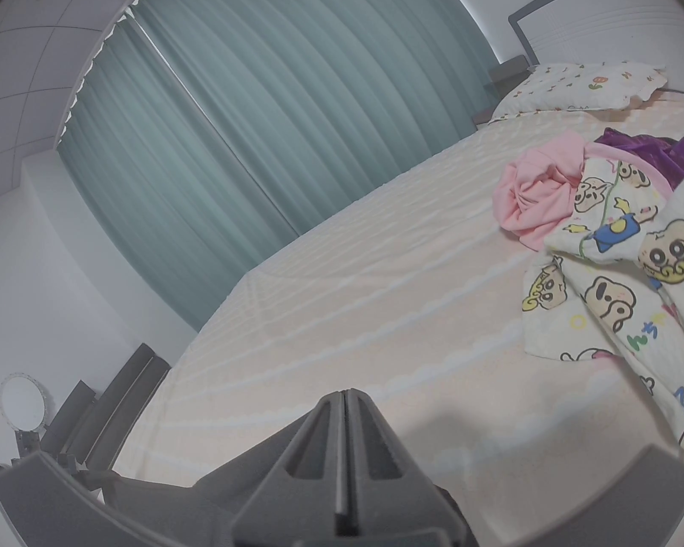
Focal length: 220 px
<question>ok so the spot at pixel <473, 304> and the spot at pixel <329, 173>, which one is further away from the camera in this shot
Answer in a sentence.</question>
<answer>Comparing the spot at pixel <473, 304> with the spot at pixel <329, 173>, the object at greater depth is the spot at pixel <329, 173>.</answer>
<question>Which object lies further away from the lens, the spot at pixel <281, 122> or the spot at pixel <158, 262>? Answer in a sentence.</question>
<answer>Of the spot at pixel <281, 122> and the spot at pixel <158, 262>, the camera is farther from the spot at pixel <158, 262>.</answer>
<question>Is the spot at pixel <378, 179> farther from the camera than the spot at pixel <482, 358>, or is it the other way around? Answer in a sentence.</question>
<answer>Comparing the spot at pixel <482, 358> and the spot at pixel <378, 179>, the more distant object is the spot at pixel <378, 179>.</answer>
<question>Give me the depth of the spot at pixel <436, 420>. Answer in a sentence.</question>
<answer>The spot at pixel <436, 420> has a depth from the camera of 14.0 cm.</answer>
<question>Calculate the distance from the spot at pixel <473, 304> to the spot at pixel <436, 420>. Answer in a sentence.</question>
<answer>The Euclidean distance from the spot at pixel <473, 304> to the spot at pixel <436, 420> measures 12.0 cm.</answer>
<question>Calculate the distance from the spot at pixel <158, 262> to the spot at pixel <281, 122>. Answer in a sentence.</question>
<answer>Measured point to point, the spot at pixel <158, 262> and the spot at pixel <281, 122> are 166.3 cm apart.</answer>
